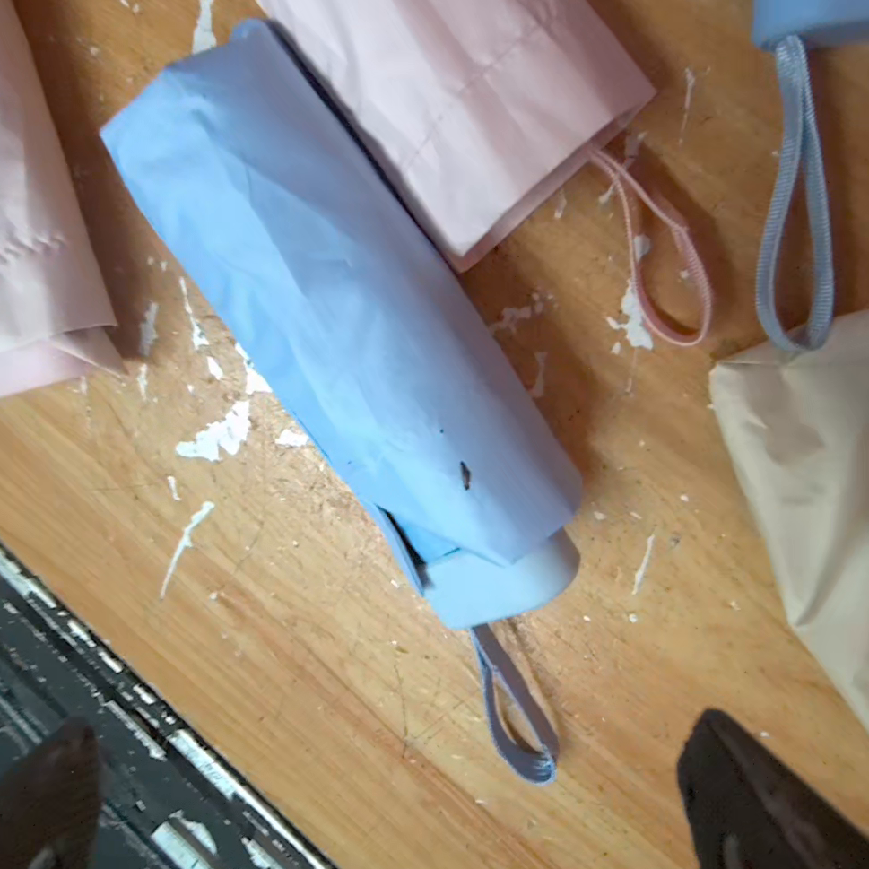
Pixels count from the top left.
the pink sleeved umbrella at x=421, y=36 forward separation from the jaw tips along the gripper's pointing direction:
11.5 centimetres
left or right from the jaws to the blue umbrella at x=494, y=571:
Right
wrist cam up-down from the tool axis to the pink sleeved umbrella at x=421, y=36:
9.7 centimetres up
the blue umbrella at x=494, y=571 camera distance:
16.3 centimetres
the pink sleeved umbrella at x=421, y=36 lateral offset from jaws:
0.5 centimetres right
